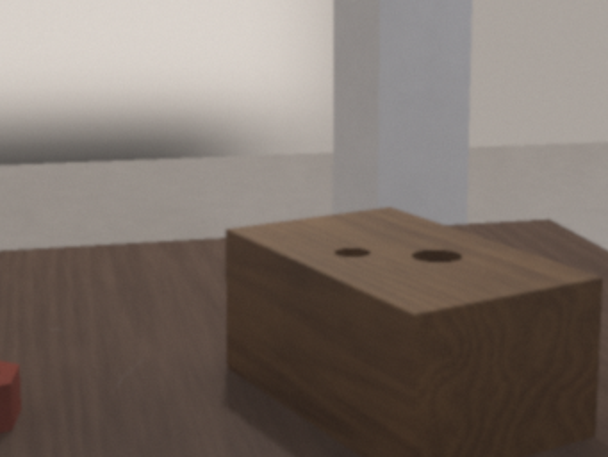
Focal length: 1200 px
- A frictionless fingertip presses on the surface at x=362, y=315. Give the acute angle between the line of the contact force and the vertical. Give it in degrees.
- ~90 degrees.
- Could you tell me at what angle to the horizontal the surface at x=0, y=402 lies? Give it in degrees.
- ~90 degrees.
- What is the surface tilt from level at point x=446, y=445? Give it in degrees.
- ~90 degrees.
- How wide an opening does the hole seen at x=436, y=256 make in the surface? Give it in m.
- ~0.02 metres.
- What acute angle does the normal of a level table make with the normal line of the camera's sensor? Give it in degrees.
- ~76 degrees.
